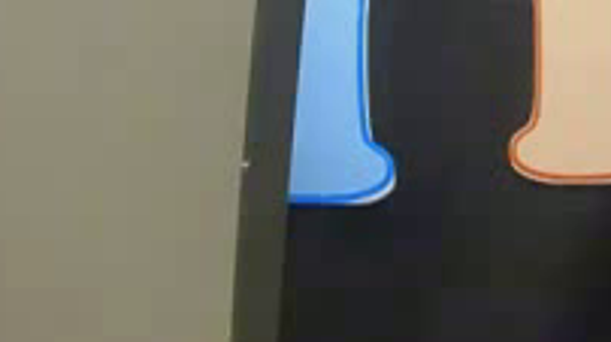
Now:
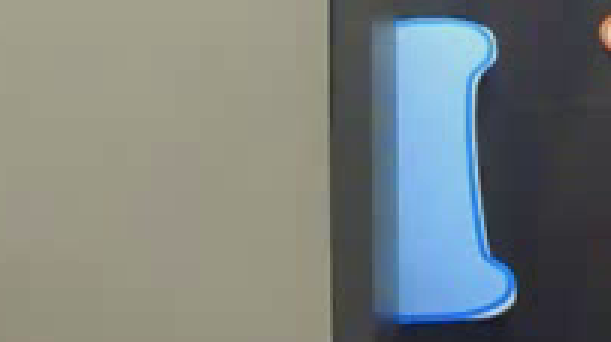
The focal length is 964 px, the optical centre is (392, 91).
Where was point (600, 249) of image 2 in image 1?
[479, 145]
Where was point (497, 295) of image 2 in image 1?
[376, 181]
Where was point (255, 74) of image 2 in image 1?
out of view
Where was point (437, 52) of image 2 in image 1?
out of view
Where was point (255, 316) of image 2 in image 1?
[160, 148]
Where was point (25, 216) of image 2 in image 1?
out of view
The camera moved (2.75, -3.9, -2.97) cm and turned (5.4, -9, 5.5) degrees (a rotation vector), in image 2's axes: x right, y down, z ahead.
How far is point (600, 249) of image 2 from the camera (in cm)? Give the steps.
In image 1: (479, 145)
Lens distortion: too large to triangulate
Depth by eye ≈ 87.7 cm
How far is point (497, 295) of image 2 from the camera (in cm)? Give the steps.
In image 1: (376, 181)
Lens distortion: too large to triangulate
Depth by eye ≈ 80.9 cm
